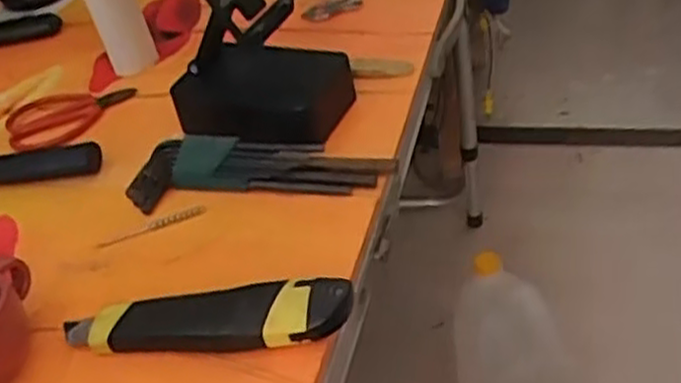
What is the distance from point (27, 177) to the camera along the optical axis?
574 millimetres

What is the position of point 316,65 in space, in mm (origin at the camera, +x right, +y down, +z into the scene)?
(-17, -91, 564)

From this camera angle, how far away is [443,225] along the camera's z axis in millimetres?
1195

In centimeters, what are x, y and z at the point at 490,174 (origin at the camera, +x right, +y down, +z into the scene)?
(24.3, -2.8, 126.4)

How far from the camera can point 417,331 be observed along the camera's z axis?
3.524 feet

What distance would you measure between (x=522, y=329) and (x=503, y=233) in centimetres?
39.2

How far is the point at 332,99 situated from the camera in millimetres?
572

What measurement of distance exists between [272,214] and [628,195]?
0.87m

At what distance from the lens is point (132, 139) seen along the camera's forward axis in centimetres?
59.2

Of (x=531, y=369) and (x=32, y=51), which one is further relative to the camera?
(x=531, y=369)

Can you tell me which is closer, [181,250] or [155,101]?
[181,250]

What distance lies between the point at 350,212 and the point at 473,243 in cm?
72.8

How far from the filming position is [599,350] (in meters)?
0.95

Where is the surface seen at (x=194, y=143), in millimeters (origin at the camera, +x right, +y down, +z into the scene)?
(-102, -34, 551)

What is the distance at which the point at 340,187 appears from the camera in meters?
0.51

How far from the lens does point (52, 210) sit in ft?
1.78

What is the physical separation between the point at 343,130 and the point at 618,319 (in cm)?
62.7

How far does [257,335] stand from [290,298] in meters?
0.03

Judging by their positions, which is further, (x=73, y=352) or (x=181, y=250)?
(x=181, y=250)

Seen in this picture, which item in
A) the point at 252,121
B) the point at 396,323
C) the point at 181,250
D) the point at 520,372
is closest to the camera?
the point at 181,250

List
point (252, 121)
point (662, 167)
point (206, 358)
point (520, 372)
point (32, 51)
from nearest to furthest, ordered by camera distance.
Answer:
point (206, 358), point (252, 121), point (32, 51), point (520, 372), point (662, 167)

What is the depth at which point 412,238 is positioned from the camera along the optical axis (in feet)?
3.78

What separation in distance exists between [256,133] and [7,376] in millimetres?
230
